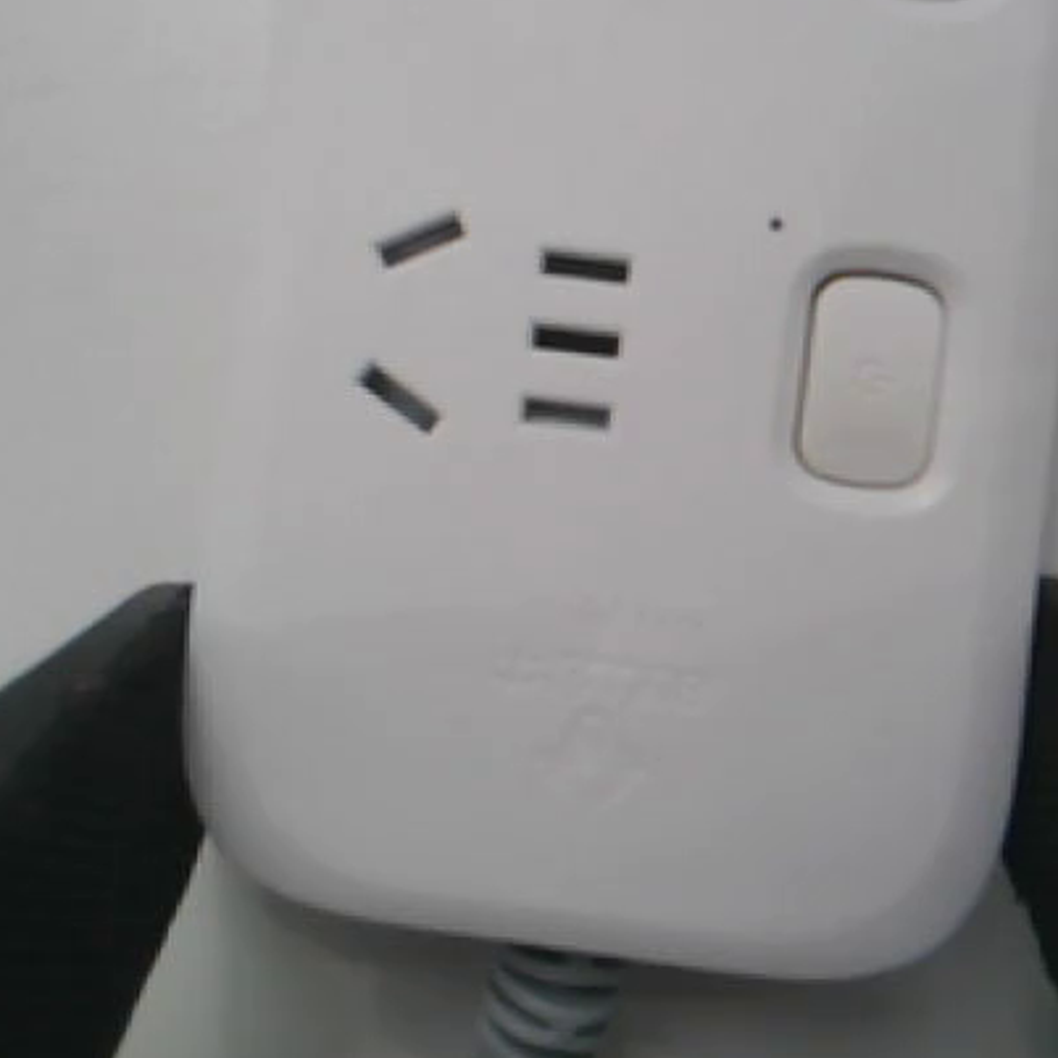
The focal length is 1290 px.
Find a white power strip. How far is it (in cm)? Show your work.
Location: (617, 580)
Edges: (250, 315), (1053, 405)
Size in the image = √((1053 - 250)² + (405 - 315)²) = 808 px
Actual size ≈ 7.1 cm
Depth = focal length · actual size / size in the image = 1290 · 7.1 / 808 = 11.3 cm
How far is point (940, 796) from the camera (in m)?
0.11
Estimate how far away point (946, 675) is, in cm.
10.9
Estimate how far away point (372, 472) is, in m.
0.11
